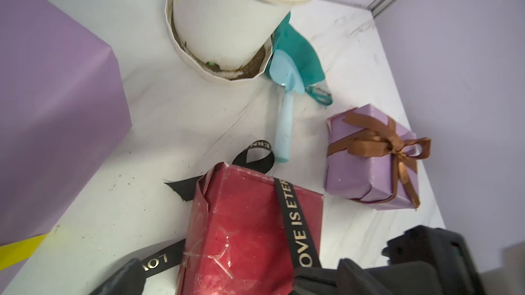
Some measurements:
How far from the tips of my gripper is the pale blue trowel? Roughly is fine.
30 centimeters
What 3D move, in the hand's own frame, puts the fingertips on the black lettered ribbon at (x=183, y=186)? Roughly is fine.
8 centimeters to the left, 5 centimeters down, 14 centimeters forward
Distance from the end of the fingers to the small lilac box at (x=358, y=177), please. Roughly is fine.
26 centimeters
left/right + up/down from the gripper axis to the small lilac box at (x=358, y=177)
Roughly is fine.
17 centimeters to the right, 6 centimeters down
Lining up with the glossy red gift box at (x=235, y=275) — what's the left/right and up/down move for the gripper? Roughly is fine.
1 centimeter to the left; 8 centimeters down
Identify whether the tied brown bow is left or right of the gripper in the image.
right
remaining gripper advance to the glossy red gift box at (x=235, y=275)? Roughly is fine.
5 centimeters
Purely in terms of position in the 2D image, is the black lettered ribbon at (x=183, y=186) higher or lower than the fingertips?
higher
